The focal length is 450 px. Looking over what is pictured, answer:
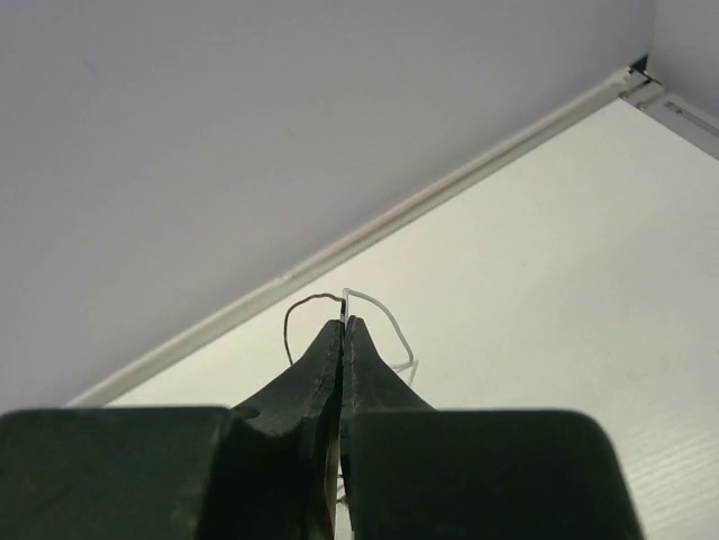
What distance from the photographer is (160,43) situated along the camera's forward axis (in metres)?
0.373

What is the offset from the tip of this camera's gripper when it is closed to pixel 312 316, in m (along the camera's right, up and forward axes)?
(-0.056, -0.035, 0.404)

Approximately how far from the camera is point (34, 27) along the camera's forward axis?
0.338m

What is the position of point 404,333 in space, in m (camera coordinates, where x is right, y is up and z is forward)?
(0.047, -0.066, 0.488)

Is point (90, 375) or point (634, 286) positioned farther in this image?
point (90, 375)

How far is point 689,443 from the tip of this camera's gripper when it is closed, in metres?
0.336

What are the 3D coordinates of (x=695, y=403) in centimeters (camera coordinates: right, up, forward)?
(26.5, -10.3, 34.7)

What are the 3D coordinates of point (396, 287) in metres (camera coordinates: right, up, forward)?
(0.040, -0.017, 0.525)

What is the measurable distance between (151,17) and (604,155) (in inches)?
18.79

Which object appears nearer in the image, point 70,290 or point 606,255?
point 606,255

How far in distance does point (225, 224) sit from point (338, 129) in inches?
6.86

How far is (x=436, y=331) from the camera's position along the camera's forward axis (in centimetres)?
47.3

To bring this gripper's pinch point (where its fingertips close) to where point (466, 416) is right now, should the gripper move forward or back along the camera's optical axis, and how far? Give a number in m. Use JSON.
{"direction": "back", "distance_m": 0.115}

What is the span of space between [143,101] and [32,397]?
48.7cm

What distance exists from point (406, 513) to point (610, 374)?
41.9 cm

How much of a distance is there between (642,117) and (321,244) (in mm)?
417

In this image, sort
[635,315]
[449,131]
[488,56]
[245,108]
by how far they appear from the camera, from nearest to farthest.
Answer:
[635,315] < [245,108] < [488,56] < [449,131]

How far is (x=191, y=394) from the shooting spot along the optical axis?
1.864ft

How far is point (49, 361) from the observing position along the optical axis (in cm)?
59.0

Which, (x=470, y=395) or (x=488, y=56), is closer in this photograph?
(x=470, y=395)

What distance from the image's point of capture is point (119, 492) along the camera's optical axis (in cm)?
3.0

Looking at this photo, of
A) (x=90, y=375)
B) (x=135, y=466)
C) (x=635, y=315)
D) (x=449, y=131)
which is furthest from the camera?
(x=90, y=375)

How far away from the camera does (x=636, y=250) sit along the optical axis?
431 millimetres

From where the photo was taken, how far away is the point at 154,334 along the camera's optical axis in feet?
2.040

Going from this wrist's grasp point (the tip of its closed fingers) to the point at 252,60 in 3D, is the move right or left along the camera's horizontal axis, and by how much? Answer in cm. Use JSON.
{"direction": "left", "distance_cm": 9.6}

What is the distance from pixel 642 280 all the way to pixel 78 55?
1.746 feet

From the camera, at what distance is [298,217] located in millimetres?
560
